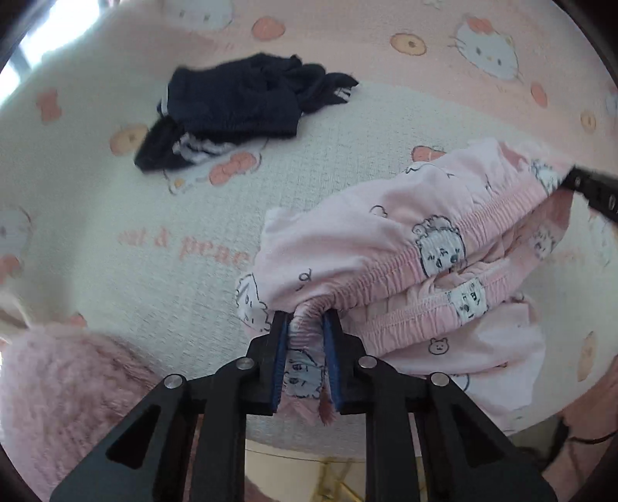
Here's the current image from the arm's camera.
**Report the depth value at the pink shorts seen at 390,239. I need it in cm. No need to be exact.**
around 11 centimetres

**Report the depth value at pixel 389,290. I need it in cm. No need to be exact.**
around 11 centimetres

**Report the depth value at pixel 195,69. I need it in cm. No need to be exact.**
around 29 centimetres

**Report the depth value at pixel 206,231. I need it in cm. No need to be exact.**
around 19 centimetres

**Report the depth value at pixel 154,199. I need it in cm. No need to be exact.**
around 20 centimetres

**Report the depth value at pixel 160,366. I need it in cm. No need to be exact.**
around 15 centimetres

